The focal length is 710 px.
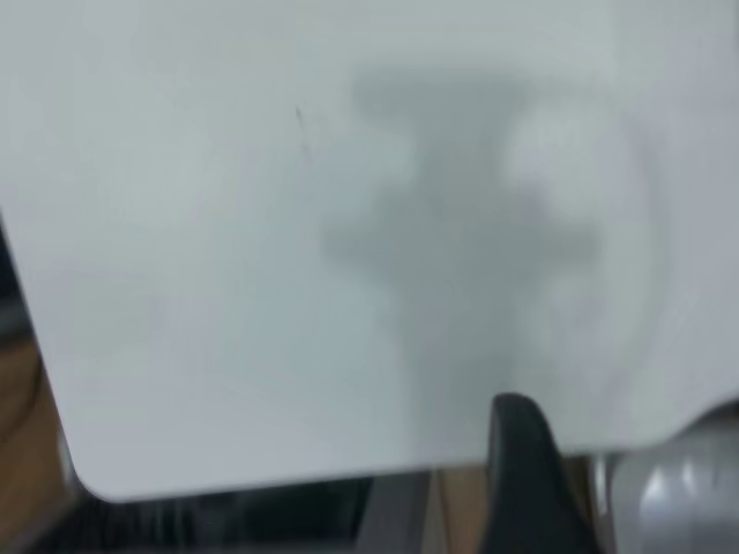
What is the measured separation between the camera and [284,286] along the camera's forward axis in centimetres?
46.2

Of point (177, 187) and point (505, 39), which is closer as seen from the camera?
point (505, 39)

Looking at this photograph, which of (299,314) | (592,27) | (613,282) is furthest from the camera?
(299,314)

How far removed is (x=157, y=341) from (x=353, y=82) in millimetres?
218

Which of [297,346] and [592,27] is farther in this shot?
[297,346]

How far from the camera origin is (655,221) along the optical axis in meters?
0.42

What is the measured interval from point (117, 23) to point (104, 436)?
28.0 cm

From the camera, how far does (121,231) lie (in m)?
0.47

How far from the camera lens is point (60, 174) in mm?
466

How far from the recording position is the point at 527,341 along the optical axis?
447mm

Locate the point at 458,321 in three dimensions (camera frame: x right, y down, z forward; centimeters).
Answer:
(5.2, 2.3, 45.1)

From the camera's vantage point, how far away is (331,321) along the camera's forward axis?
463 millimetres

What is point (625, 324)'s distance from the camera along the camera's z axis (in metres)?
0.44

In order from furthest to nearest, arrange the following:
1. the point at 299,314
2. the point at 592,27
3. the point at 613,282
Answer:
the point at 299,314
the point at 613,282
the point at 592,27

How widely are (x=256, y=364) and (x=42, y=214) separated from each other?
17.4 cm

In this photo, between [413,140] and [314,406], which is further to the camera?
[314,406]

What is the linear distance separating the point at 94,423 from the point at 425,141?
305 mm

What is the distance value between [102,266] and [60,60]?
0.434 ft

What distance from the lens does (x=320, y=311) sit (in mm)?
463

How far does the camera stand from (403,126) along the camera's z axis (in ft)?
1.40

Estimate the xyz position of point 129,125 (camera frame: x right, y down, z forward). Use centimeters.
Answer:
(-15.6, -10.2, 45.1)

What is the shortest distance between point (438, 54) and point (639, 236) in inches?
6.29

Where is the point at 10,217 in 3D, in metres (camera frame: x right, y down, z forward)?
(-0.245, -0.046, 0.479)
